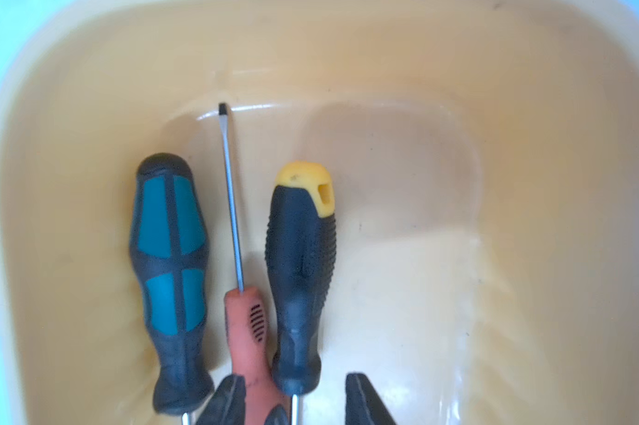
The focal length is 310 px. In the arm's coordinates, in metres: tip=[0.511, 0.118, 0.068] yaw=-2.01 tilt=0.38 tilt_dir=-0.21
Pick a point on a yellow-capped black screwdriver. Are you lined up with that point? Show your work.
Yellow-capped black screwdriver: pixel (299, 272)
Where the gripper would land: (303, 350)
Gap right in the picture ≈ -0.001 m
Gap up in the picture ≈ 0.030 m
Picture right, in the arm's axes = (cos(yaw), sin(yaw)) = (cos(-2.01), sin(-2.01)) = (-0.425, -0.905)
Picture up, in the arm's axes = (-sin(yaw), cos(yaw)) = (0.905, -0.425)
Move = gap right × picture right + gap up × picture up = -0.001 × (-0.425, -0.905) + 0.030 × (0.905, -0.425) = (0.028, -0.012) m
Target = tip + move = (0.511, 0.118) + (0.028, -0.012) = (0.539, 0.106) m
Distance to move = √(0.028² + (-0.012)²) = 0.030 m
Lined up (within 0.02 m)? 0.030 ≥ 0.02, so no
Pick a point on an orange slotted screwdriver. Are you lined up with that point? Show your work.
Orange slotted screwdriver: pixel (252, 345)
Where the gripper would land: (303, 350)
Gap right in the picture ≈ -0.021 m
Gap up in the picture ≈ -0.002 m
Picture right, in the arm's axes = (cos(yaw), sin(yaw)) = (cos(-2.01), sin(-2.01)) = (-0.425, -0.905)
Picture up, in the arm's axes = (-sin(yaw), cos(yaw)) = (0.905, -0.425)
Move = gap right × picture right + gap up × picture up = -0.021 × (-0.425, -0.905) + (-0.002) × (0.905, -0.425) = (0.007, 0.020) m
Target = tip + move = (0.511, 0.118) + (0.007, 0.020) = (0.518, 0.138) m
Distance to move = √(0.007² + 0.020²) = 0.021 m
Lined up (within 0.02 m)? 0.021 ≥ 0.02, so no
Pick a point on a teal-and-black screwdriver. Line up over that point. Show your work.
Teal-and-black screwdriver: pixel (170, 272)
Where the gripper would land: (303, 350)
Gap right in the picture ≈ -0.049 m
Gap up in the picture ≈ 0.028 m
Picture right, in the arm's axes = (cos(yaw), sin(yaw)) = (cos(-2.01), sin(-2.01)) = (-0.425, -0.905)
Picture up, in the arm's axes = (-sin(yaw), cos(yaw)) = (0.905, -0.425)
Move = gap right × picture right + gap up × picture up = -0.049 × (-0.425, -0.905) + 0.028 × (0.905, -0.425) = (0.046, 0.032) m
Target = tip + move = (0.511, 0.118) + (0.046, 0.032) = (0.557, 0.150) m
Distance to move = √(0.046² + 0.032²) = 0.056 m
Lined up before the move (within 0.02 m)? 0.056 ≥ 0.02, so no
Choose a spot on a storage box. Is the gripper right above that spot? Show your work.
Storage box: pixel (6, 177)
Where the gripper would land: (303, 350)
Gap right in the picture ≈ -0.078 m
Gap up in the picture ≈ 0.061 m
Picture right, in the arm's axes = (cos(yaw), sin(yaw)) = (cos(-2.01), sin(-2.01)) = (-0.425, -0.905)
Picture up, in the arm's axes = (-sin(yaw), cos(yaw)) = (0.905, -0.425)
Move = gap right × picture right + gap up × picture up = -0.078 × (-0.425, -0.905) + 0.061 × (0.905, -0.425) = (0.088, 0.045) m
Target = tip + move = (0.511, 0.118) + (0.088, 0.045) = (0.599, 0.163) m
Distance to move = √(0.088² + 0.045²) = 0.099 m
Lined up (within 0.02 m)? 0.099 ≥ 0.02, so no
